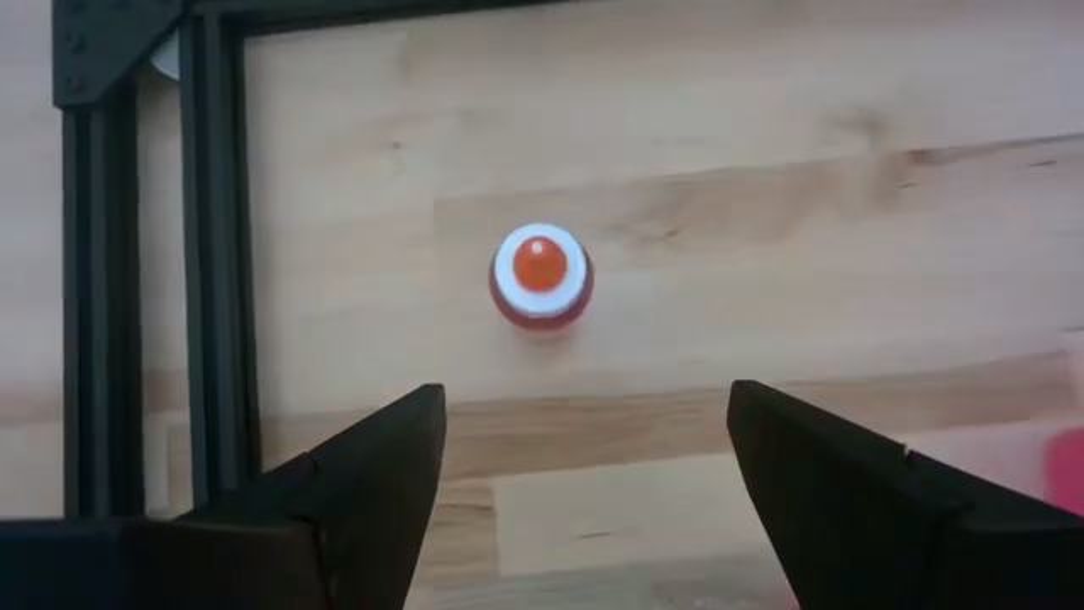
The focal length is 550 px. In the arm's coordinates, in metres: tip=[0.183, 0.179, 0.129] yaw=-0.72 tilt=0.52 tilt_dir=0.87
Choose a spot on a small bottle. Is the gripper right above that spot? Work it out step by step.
Small bottle: pixel (539, 268)
Where the gripper would land: (573, 406)
Gap right in the image ≈ -0.012 m
Gap up in the image ≈ 0.038 m
Image right, in the arm's axes = (cos(yaw), sin(yaw)) = (cos(-0.72), sin(-0.72)) = (0.752, -0.659)
Image up, in the arm's axes = (-sin(yaw), cos(yaw)) = (0.659, 0.752)
Move = gap right × image right + gap up × image up = -0.012 × (0.752, -0.659) + 0.038 × (0.659, 0.752) = (0.016, 0.036) m
New position = tip + move = (0.183, 0.179) + (0.016, 0.036) = (0.199, 0.215) m
Length of the move = √(0.016² + 0.036²) = 0.039 m
Lined up (within 0.02 m)? 0.039 ≥ 0.02, so no
